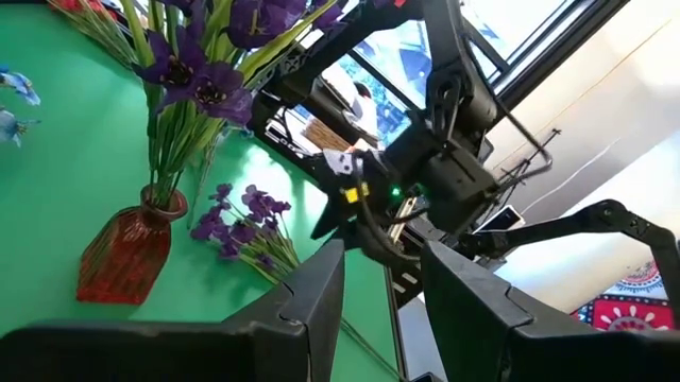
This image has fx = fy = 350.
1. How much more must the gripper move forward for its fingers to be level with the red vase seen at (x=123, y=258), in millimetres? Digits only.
141
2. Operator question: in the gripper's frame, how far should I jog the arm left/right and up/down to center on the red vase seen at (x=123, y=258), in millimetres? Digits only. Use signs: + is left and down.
(186, 86)
